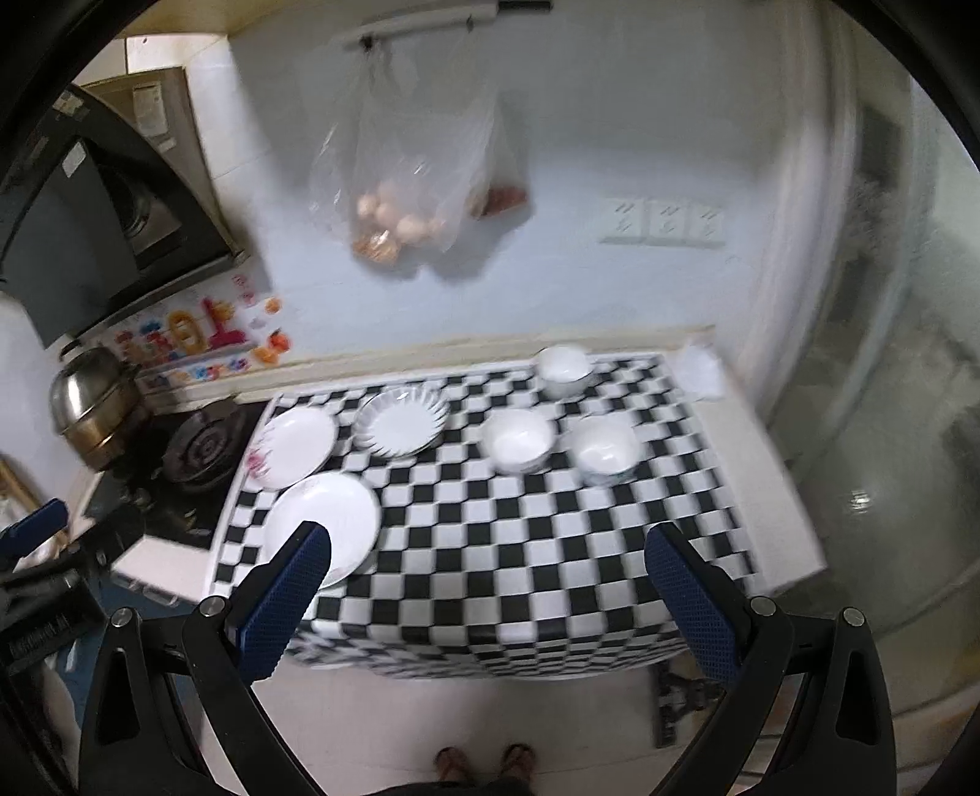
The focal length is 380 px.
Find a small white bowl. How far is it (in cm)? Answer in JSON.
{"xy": [515, 438], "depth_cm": 63.3}
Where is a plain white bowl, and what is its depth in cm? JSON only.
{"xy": [563, 368], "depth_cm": 67.3}
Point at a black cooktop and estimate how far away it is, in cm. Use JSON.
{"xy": [182, 515], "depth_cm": 57.4}
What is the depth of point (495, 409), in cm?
69.5
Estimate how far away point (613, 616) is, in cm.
41.2
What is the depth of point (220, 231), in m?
0.47
